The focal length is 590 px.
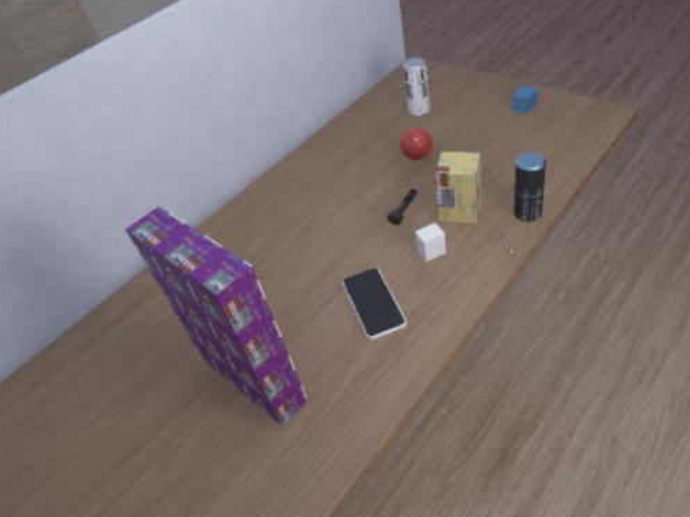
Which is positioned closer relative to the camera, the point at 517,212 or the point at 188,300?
the point at 188,300

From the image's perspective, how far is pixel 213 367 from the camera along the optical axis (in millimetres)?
993

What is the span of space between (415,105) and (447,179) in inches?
15.63

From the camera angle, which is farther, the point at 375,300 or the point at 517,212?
the point at 517,212

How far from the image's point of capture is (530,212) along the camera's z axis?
3.577 feet

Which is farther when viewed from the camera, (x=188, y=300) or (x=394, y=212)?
(x=394, y=212)

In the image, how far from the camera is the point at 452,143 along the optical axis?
1.330 meters

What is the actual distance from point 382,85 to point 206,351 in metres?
0.927

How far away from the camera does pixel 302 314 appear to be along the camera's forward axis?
3.463 ft

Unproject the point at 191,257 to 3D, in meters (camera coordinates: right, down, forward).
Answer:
(-0.190, -0.001, 0.736)

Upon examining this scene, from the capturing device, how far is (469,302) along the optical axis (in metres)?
1.008

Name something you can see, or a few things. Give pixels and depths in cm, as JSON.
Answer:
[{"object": "can", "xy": [528, 187], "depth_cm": 104.8}, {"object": "block", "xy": [524, 100], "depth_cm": 133.7}, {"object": "box", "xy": [458, 187], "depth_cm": 108.4}]

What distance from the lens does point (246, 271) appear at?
2.320 ft

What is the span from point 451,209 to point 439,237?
0.094m

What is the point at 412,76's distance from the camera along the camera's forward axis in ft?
4.424

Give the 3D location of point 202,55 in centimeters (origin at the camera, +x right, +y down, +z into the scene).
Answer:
(-28.3, -40.4, 116.3)

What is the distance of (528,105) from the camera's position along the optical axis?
4.421 ft

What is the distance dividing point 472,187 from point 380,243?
0.207 meters
